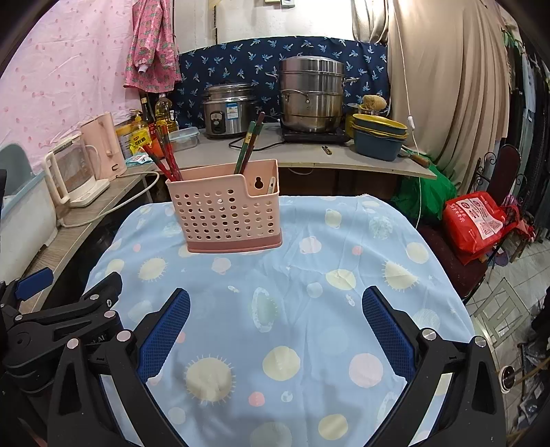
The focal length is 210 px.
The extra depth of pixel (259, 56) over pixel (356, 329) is 58.7 centimetres.
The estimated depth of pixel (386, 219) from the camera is 40.1 centimetres.
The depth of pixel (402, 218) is 41.0 centimetres.
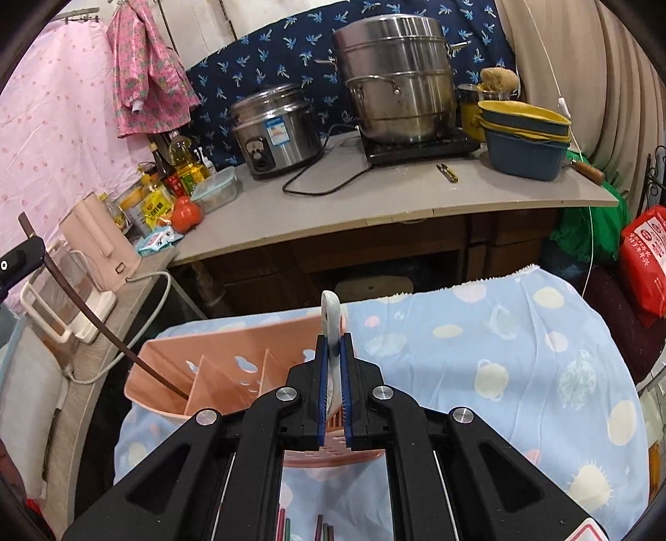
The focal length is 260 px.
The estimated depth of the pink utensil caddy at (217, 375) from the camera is 19.1 centimetres.
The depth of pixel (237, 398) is 20.3 centimetres.
